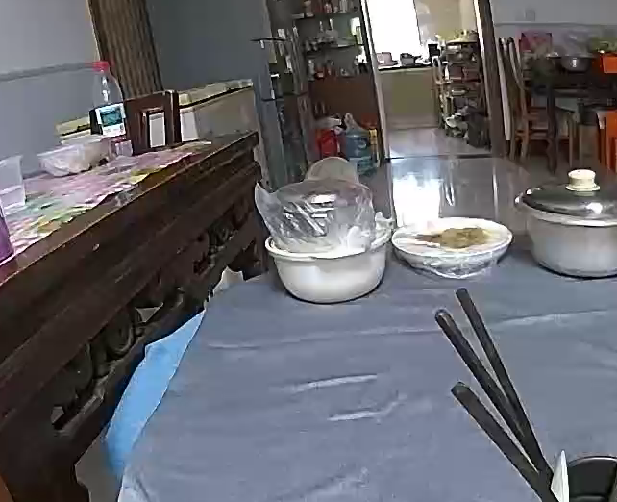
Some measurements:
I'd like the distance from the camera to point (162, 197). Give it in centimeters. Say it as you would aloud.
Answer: Eighty-one centimetres.
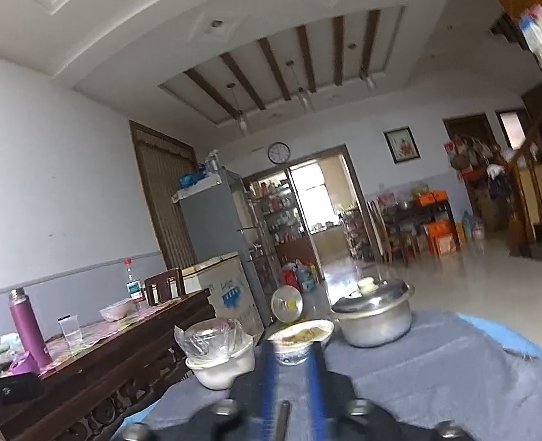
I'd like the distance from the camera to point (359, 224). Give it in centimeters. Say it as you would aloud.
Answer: Four hundred ninety-three centimetres.
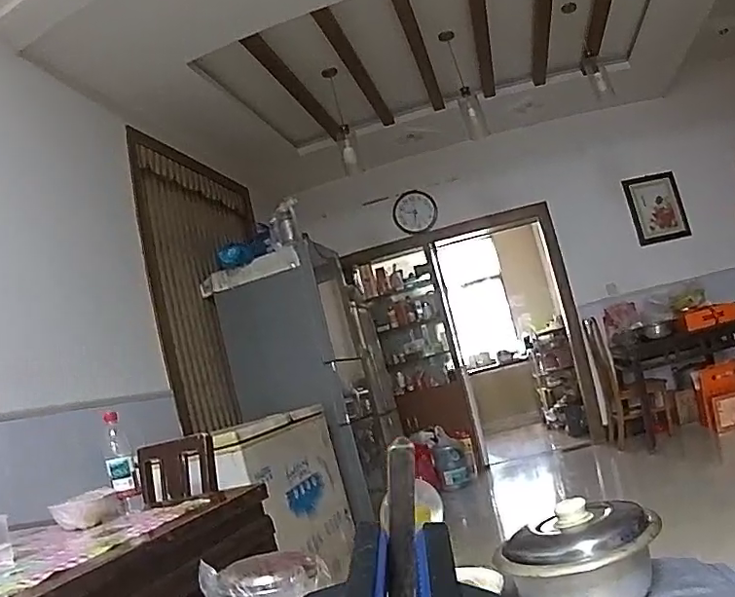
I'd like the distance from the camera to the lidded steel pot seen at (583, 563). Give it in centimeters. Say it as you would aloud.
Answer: Sixty centimetres.
